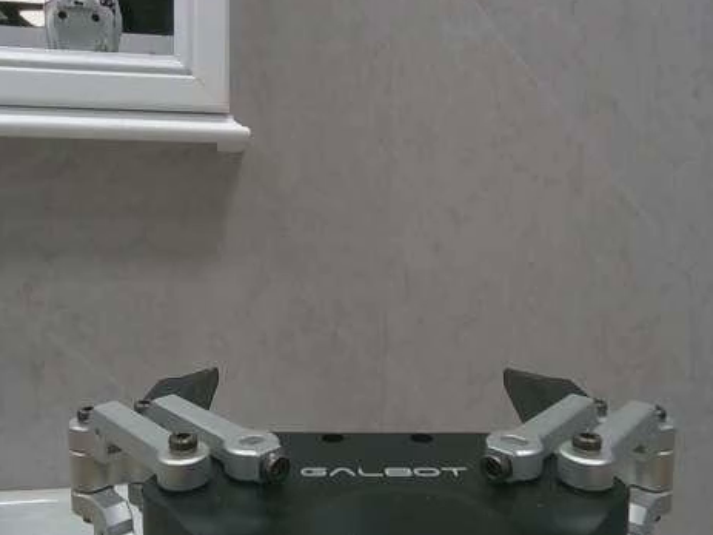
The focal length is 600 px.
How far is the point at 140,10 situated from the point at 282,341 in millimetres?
362

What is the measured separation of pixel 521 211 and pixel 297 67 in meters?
0.302

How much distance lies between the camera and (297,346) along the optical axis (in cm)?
66.3

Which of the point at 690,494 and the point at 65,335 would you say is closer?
the point at 65,335

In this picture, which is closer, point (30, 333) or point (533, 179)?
point (30, 333)

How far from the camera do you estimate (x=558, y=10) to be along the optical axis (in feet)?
2.236

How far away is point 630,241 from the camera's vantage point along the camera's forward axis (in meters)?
0.734

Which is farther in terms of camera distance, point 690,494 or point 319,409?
point 690,494

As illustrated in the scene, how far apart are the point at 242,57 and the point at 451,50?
0.760 feet

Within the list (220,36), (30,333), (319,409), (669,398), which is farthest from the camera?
(669,398)

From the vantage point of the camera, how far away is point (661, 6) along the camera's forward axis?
2.323ft

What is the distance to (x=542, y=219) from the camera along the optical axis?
0.707 meters

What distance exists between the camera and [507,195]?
694mm

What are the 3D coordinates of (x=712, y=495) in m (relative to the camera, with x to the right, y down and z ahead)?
(0.458, 0.293, 0.795)

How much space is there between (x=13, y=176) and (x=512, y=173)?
1.755ft

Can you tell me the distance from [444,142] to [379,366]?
0.860ft

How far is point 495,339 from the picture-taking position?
0.711m

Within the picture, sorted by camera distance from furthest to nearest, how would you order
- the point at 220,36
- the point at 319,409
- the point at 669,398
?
the point at 669,398 > the point at 319,409 > the point at 220,36

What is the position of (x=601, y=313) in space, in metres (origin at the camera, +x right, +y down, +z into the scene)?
(0.295, 0.055, 0.736)

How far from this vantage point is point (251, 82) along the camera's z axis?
621mm

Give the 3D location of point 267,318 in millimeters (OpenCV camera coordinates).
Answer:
(-97, 55, 653)

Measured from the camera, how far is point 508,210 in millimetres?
697

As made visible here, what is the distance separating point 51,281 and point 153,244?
108mm
